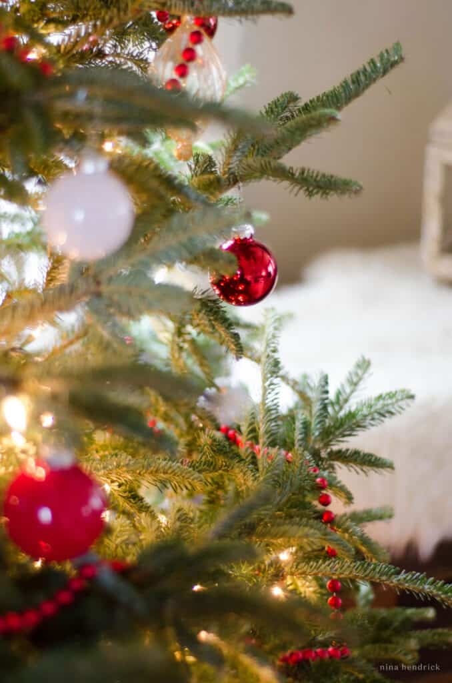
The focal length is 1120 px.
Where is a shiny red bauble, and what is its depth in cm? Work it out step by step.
Pixel: (247, 273)
Edge pixels: (235, 305), (259, 242)
Size in pixels = √((259 - 235)² + (305 - 242)²) = 67 px
True size ≈ 6.6 cm
Distance from the camera = focal length · true size / size in pixels = 1120 · 6.6 / 67 = 110.3 cm
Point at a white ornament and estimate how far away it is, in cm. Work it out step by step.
Pixel: (89, 211)
Edge pixels: (81, 259), (98, 155)
Size in pixels = √((98 - 81)² + (259 - 155)²) = 105 px
True size ≈ 7.8 cm
Distance from the camera = focal length · true size / size in pixels = 1120 · 7.8 / 105 = 83.2 cm
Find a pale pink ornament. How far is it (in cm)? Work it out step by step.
Pixel: (189, 75)
Edge pixels: (189, 17), (191, 157)
Size in pixels = √((191 - 189)² + (157 - 17)²) = 140 px
True size ≈ 13.1 cm
Distance from the camera = focal length · true size / size in pixels = 1120 · 13.1 / 140 = 104.8 cm
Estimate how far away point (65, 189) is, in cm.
83.3
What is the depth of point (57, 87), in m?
0.774
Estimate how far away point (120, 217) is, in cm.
83.0
